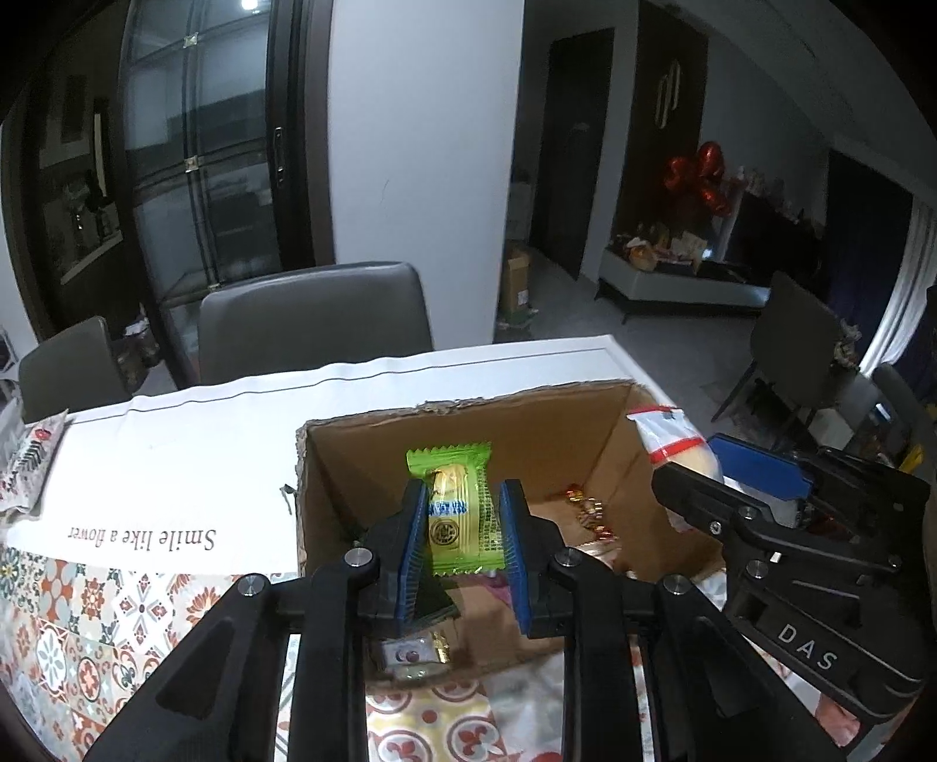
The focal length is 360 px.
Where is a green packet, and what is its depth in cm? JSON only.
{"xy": [463, 530], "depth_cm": 10.8}
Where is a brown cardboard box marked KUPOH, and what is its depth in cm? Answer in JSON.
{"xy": [554, 438], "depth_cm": 25.9}
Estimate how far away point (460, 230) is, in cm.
114.0
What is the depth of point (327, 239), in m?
1.03
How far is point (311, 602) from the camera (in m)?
0.06
